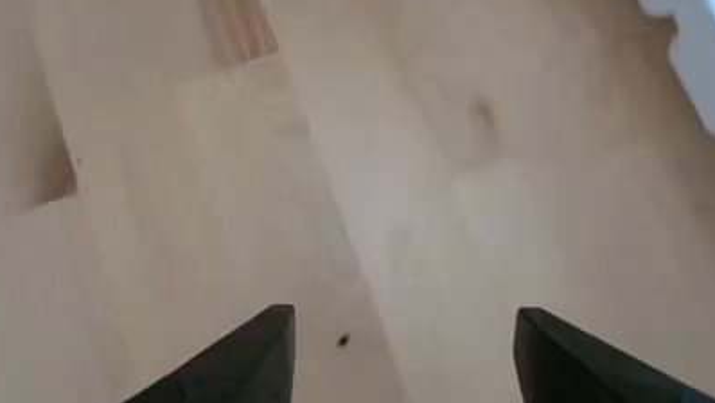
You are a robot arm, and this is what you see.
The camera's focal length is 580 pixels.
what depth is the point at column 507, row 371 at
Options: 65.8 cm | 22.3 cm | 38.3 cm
22.3 cm

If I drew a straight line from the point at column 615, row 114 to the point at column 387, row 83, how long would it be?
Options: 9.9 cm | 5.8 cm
9.9 cm

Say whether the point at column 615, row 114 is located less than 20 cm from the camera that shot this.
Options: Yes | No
No

